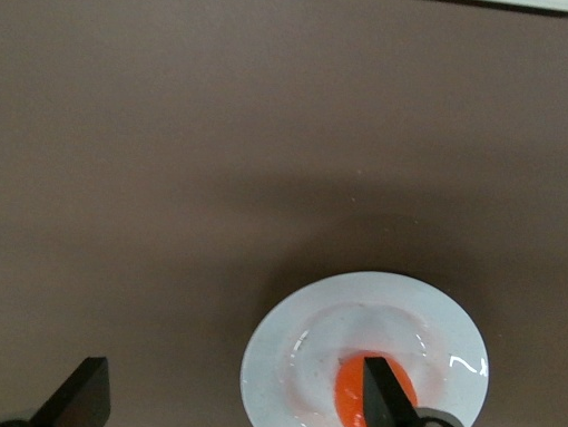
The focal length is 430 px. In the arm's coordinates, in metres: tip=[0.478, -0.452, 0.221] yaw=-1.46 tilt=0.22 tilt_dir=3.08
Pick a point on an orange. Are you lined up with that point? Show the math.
Orange: at (349, 395)
Where the gripper would land: (261, 195)
Offset right in the picture ≈ 0.078 m
Offset up in the picture ≈ -0.180 m
Picture right, in the arm's axes = (cos(yaw), sin(yaw)) = (cos(-1.46), sin(-1.46)) = (0.111, -0.994)
Picture up, in the arm's axes = (-sin(yaw), cos(yaw)) = (0.994, 0.111)
Move = offset right * picture right + offset up * picture up = 0.078 * (0.111, -0.994) + (-0.180) * (0.994, 0.111) = (-0.170, -0.098) m
Target = tip + move = (0.478, -0.452) + (-0.170, -0.098) = (0.308, -0.550) m
Distance to move = sqrt((-0.170)^2 + (-0.098)^2) = 0.196 m
Lined up (within 0.02 m)? 0.196 >= 0.02, so no
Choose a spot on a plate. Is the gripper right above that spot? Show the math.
Plate: at (283, 377)
Where the gripper would land: (261, 195)
Offset right in the picture ≈ 0.018 m
Offset up in the picture ≈ -0.180 m
Picture right, in the arm's axes = (cos(yaw), sin(yaw)) = (cos(-1.46), sin(-1.46)) = (0.111, -0.994)
Picture up, in the arm's axes = (-sin(yaw), cos(yaw)) = (0.994, 0.111)
Move = offset right * picture right + offset up * picture up = 0.018 * (0.111, -0.994) + (-0.180) * (0.994, 0.111) = (-0.177, -0.038) m
Target = tip + move = (0.478, -0.452) + (-0.177, -0.038) = (0.301, -0.490) m
Distance to move = sqrt((-0.177)^2 + (-0.038)^2) = 0.181 m
Lined up (within 0.02 m)? 0.181 >= 0.02, so no
